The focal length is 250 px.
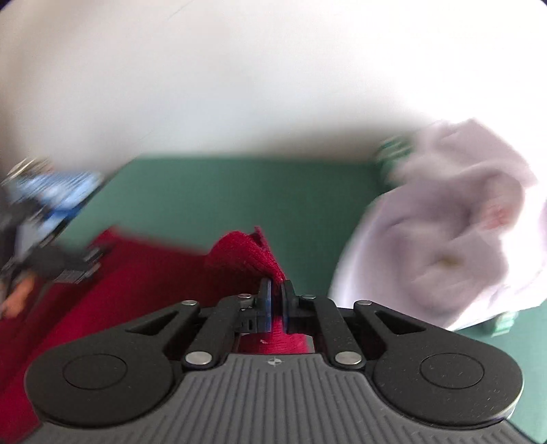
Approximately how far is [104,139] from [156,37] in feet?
1.122

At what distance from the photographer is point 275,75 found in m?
0.392

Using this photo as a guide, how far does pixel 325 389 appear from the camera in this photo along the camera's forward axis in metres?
0.046

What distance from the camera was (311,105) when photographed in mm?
414

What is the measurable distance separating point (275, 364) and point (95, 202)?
1.716ft

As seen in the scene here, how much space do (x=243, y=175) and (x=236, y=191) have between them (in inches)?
1.68

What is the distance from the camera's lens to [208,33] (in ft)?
1.174

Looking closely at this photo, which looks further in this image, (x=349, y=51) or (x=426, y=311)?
(x=349, y=51)

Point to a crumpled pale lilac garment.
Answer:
[455, 232]

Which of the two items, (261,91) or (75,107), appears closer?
(261,91)

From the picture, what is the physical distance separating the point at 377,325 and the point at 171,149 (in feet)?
1.950

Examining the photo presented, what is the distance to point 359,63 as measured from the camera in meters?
0.336

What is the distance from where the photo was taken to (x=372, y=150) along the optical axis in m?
0.431

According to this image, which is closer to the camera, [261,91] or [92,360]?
[92,360]

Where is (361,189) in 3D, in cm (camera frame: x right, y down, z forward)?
(12.9, -5.0, 35.3)

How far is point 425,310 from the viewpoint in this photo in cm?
19.1

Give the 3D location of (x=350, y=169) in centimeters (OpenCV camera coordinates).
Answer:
(12.7, -8.9, 39.6)

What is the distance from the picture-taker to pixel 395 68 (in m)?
0.321
